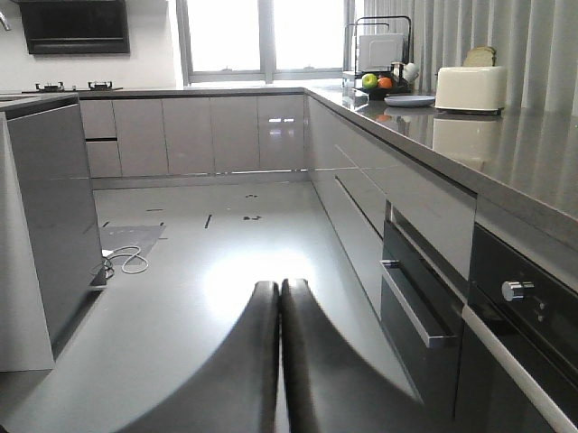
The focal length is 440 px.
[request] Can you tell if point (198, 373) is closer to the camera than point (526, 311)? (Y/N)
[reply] Y
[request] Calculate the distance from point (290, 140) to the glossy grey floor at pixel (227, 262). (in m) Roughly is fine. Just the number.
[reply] 1.8
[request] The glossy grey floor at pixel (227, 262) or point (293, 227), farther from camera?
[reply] point (293, 227)
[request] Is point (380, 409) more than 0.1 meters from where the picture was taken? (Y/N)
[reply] N
